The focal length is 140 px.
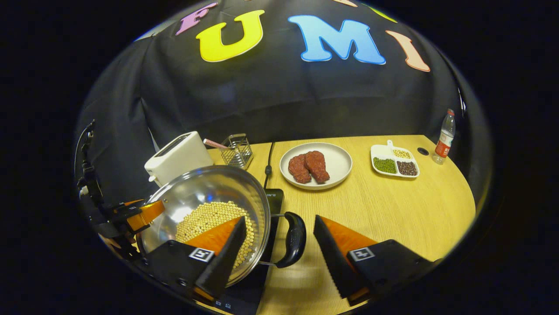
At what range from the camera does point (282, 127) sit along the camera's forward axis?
0.583 meters

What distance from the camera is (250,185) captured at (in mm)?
203

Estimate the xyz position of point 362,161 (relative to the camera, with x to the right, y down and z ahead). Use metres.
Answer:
(0.259, 0.001, 0.390)

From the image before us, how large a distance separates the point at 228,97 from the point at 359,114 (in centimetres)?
54.8

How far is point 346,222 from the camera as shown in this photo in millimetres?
243

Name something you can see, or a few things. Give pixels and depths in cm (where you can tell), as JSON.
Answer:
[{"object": "pale wooden desk", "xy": [393, 206], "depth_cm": 23.0}, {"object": "dark induction cooktop", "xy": [275, 197], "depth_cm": 26.5}, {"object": "bottle", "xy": [442, 137]}]

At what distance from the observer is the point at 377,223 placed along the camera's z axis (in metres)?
0.214

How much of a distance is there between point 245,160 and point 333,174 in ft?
0.924

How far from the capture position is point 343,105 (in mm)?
477

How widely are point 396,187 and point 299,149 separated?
33.4cm

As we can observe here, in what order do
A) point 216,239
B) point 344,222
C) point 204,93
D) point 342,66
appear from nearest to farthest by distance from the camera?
point 216,239, point 344,222, point 342,66, point 204,93

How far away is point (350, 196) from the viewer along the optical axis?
0.297m

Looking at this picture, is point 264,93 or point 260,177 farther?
point 264,93

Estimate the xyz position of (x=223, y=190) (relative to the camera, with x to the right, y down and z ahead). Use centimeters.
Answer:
(-10.8, 6.3, 24.6)

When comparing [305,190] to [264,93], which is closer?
[305,190]

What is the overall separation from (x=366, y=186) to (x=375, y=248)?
11.56 inches

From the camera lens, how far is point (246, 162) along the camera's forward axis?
17.66 inches

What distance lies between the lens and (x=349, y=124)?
518 mm
